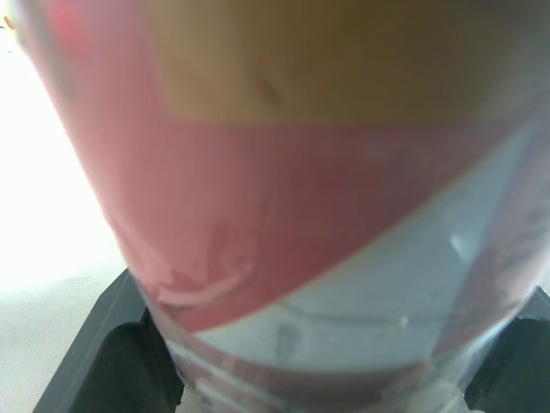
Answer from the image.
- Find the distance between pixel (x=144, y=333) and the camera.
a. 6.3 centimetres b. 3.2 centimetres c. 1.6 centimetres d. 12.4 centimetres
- a
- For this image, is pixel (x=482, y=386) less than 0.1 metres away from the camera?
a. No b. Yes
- b
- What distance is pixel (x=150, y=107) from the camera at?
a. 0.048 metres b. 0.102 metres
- a
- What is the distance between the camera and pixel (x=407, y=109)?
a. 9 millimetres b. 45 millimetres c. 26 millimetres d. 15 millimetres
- b
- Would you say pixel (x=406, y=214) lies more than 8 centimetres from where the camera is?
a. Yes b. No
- b
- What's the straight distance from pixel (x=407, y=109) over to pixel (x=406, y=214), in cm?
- 1.6 centimetres
